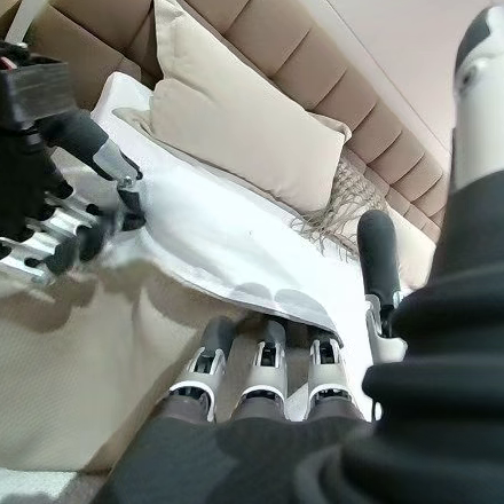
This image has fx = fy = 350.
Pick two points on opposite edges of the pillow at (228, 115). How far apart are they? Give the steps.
Real size: about 56.8 cm
Edge pixels: (160, 63), (329, 192)
Size in the image = sqrt((329 - 160)^2 + (192 - 63)^2) = 213 px
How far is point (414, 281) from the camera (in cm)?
135.8
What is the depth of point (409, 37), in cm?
126.3
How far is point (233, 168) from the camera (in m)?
0.87
